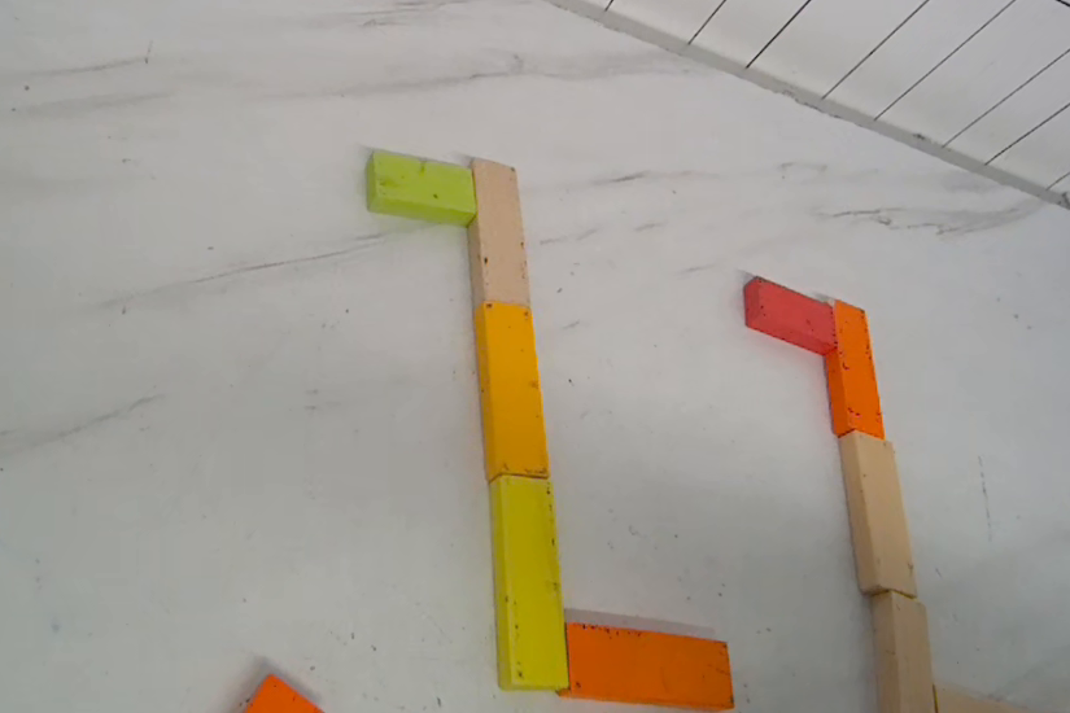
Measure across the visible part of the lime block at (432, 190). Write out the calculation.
Physical size ≈ 6.1 cm
Edge pixels: (366, 181), (474, 196)
Size in the image = √((474 − 366)² + (196 − 181)²) = 109 px
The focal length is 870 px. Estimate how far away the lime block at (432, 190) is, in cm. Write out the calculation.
Distance from the camera = focal length × physical size ÷ size in the image = 870 × 6.1 ÷ 109 = 48.7 cm
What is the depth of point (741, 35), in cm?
67.9
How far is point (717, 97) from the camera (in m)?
0.644
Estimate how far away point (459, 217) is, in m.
0.488
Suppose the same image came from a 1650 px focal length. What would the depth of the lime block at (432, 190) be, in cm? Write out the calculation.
Distance from the camera = focal length × physical size ÷ size in the image = 1650 × 6.1 ÷ 109 = 92.3 cm
